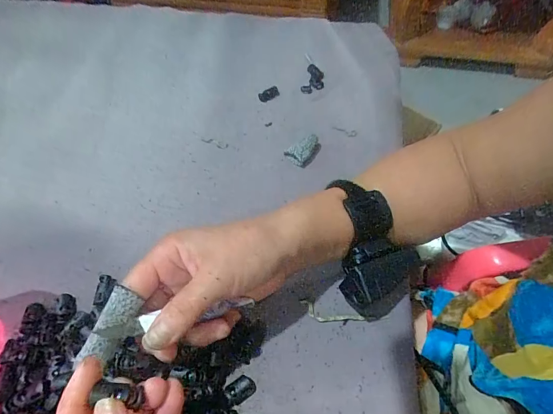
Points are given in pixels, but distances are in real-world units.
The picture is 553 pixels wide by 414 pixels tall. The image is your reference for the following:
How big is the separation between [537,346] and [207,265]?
206 millimetres

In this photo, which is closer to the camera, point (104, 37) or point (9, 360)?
point (9, 360)

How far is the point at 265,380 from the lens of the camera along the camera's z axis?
0.28 m

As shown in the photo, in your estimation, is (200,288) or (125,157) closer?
(200,288)

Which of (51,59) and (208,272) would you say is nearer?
(208,272)

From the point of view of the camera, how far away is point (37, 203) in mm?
382

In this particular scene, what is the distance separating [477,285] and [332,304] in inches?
7.11

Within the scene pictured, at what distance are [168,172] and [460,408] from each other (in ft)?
1.19

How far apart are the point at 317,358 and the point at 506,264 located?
0.764 ft

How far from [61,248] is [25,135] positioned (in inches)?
7.29

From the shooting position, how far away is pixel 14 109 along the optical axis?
1.527 ft

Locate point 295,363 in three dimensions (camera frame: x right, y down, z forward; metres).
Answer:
(0.015, 0.125, 0.282)

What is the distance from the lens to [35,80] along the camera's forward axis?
1.627 ft

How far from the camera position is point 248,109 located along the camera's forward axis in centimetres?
46.3

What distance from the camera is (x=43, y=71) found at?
50.7 centimetres

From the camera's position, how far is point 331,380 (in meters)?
0.27

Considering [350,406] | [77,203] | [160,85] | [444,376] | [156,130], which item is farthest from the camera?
[160,85]

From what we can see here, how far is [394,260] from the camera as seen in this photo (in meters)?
0.30

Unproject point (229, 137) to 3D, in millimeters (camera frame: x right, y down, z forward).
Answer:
(-58, -85, 433)

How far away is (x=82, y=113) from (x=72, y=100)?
0.03 m

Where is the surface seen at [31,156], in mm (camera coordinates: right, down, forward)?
(-292, -60, 420)

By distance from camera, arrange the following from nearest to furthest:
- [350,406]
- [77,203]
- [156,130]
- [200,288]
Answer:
[200,288] < [350,406] < [77,203] < [156,130]

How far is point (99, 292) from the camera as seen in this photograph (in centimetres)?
30.9
